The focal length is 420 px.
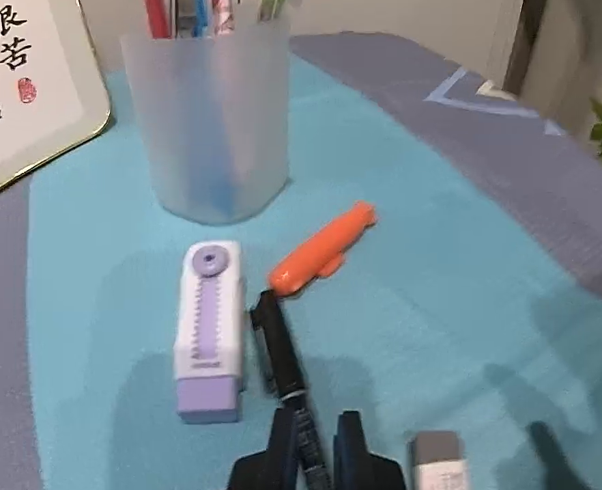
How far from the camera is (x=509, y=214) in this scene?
0.708 ft

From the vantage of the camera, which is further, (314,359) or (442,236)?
(442,236)

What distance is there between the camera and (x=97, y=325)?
16.2 centimetres

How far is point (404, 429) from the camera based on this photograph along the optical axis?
5.03 inches

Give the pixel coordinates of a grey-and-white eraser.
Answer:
(442,473)

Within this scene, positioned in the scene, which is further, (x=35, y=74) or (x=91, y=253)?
(x=35, y=74)

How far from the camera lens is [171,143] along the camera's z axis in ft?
0.585

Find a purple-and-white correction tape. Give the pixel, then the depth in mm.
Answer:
(212, 331), 142 mm

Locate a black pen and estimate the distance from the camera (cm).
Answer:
(284, 361), 14.1 cm

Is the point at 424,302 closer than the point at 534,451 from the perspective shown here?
No

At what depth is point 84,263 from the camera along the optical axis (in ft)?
0.621

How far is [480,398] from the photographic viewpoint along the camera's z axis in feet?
0.443

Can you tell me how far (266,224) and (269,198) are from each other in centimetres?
1.7

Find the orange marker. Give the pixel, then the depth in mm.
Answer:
(325, 248), 179 mm

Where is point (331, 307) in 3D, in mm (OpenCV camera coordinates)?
(12, 25, 168)

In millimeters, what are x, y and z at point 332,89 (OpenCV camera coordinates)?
(24, -129, 329)

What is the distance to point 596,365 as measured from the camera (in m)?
0.142

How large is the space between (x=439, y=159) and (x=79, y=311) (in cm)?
22.1

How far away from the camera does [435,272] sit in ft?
0.596

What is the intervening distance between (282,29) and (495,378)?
0.549ft

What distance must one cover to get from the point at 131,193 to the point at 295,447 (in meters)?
0.183

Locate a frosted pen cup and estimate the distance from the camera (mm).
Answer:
[209,125], 169 mm
